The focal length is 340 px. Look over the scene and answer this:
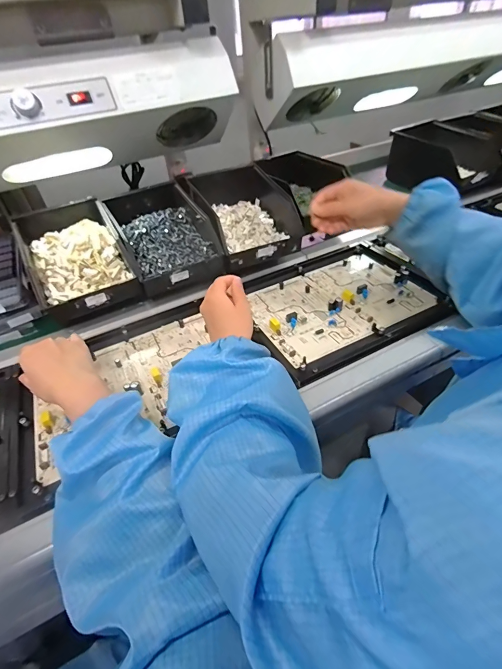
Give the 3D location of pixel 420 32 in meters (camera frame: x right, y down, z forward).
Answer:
(0.354, -0.632, 0.715)

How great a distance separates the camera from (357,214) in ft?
1.684

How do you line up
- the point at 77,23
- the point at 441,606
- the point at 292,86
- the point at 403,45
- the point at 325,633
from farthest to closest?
1. the point at 403,45
2. the point at 292,86
3. the point at 77,23
4. the point at 325,633
5. the point at 441,606

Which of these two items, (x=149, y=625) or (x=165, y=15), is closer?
(x=149, y=625)

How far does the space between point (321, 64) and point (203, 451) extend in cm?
73.0

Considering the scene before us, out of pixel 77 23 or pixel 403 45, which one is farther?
pixel 403 45

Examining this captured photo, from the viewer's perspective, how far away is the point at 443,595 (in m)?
0.114

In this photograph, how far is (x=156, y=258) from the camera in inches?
23.82

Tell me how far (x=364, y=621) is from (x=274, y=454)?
0.182 metres

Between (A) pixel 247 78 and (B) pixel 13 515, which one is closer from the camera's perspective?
(B) pixel 13 515

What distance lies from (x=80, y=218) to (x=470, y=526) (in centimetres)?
73.7

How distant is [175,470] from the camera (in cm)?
31.8

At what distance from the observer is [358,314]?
555mm

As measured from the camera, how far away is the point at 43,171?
590 mm

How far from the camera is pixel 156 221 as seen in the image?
66.3cm

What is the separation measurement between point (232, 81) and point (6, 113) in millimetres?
341

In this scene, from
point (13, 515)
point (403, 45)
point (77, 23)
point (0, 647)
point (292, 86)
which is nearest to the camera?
point (13, 515)

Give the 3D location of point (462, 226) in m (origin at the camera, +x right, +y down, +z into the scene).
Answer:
(0.283, -0.144, 0.458)

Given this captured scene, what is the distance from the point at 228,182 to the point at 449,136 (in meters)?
0.625

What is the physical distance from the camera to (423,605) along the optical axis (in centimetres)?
11.9

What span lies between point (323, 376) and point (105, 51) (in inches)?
22.98

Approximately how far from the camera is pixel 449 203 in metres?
0.451

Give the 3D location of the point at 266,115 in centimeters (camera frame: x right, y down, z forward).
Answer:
(3.2, -46.7, 72.9)
